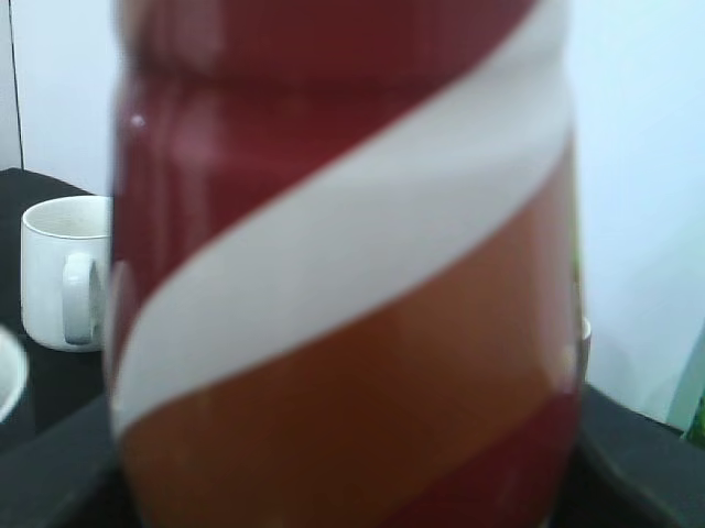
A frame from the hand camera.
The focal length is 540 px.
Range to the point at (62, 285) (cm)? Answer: 33.8 centimeters
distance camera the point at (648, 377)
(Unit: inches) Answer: 14.3 inches
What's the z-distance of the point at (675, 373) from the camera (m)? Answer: 0.356 meters
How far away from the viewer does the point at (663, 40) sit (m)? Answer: 0.314 meters
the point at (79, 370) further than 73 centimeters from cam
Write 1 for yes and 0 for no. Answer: 0
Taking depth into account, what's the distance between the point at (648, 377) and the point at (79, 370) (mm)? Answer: 366 millimeters
